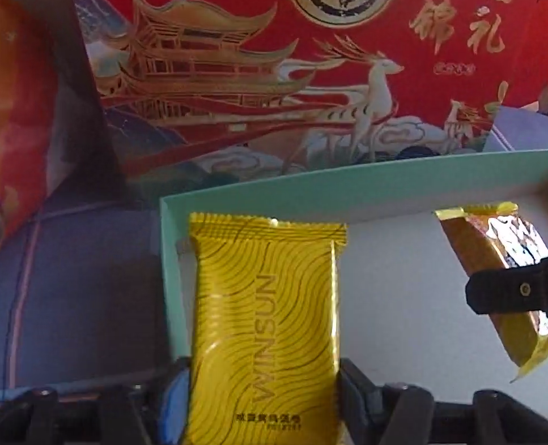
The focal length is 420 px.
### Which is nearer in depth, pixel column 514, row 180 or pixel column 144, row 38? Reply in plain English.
Pixel column 144, row 38 is closer to the camera.

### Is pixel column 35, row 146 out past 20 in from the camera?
nope

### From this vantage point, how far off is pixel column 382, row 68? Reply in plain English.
Somewhere near 11.0 in.

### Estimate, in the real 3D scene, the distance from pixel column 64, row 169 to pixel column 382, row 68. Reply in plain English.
Around 10.7 in, point to point.

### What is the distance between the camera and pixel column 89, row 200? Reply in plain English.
Maybe 13.7 in.

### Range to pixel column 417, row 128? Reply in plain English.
About 12.9 in.

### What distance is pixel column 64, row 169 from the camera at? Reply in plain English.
Close to 13.2 in.

